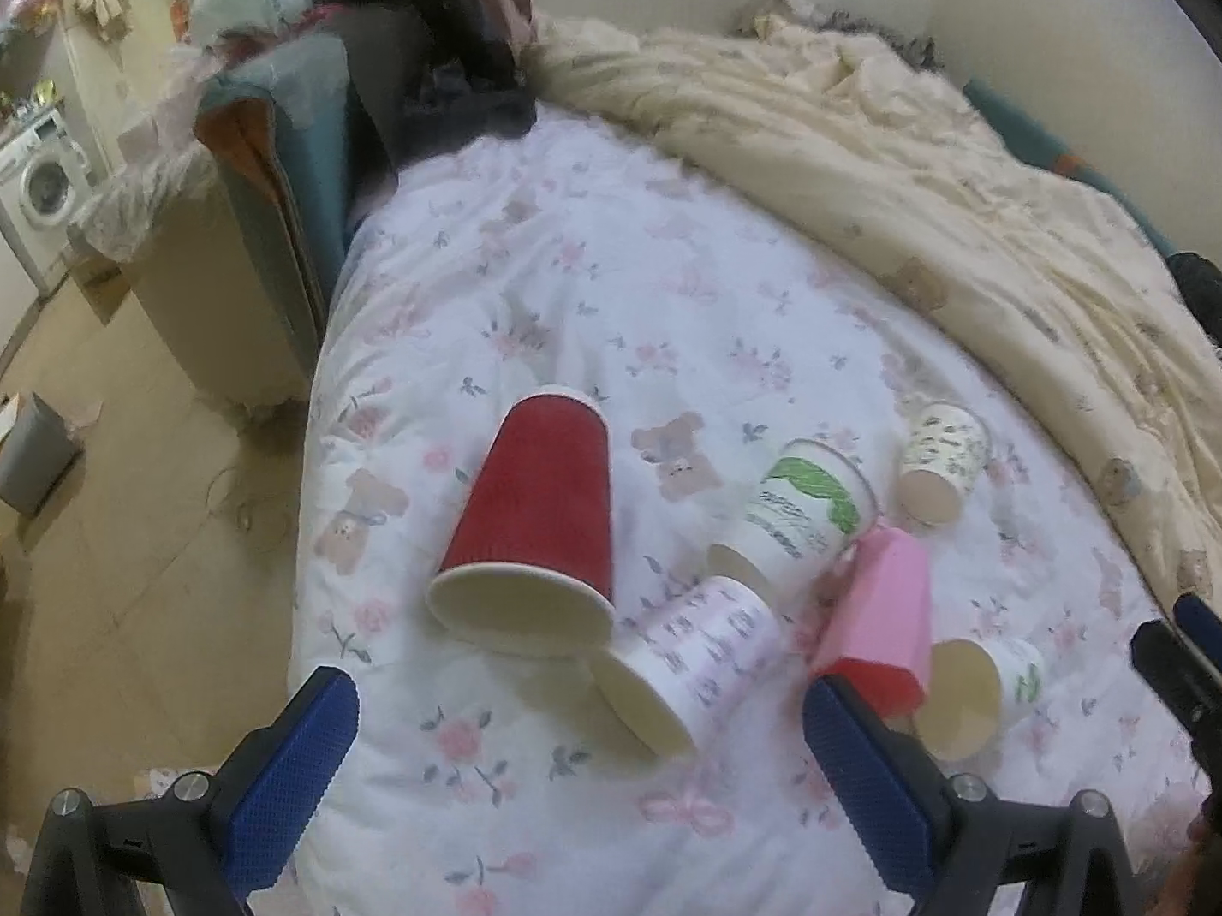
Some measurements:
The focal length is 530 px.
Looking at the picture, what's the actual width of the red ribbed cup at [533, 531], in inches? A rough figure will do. 3
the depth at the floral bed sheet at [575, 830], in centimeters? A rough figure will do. 22
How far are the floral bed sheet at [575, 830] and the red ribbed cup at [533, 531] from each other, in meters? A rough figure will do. 0.14
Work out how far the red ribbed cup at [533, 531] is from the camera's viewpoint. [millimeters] 216
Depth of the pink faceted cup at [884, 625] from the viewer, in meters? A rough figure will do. 0.23
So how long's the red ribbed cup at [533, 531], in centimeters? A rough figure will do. 13
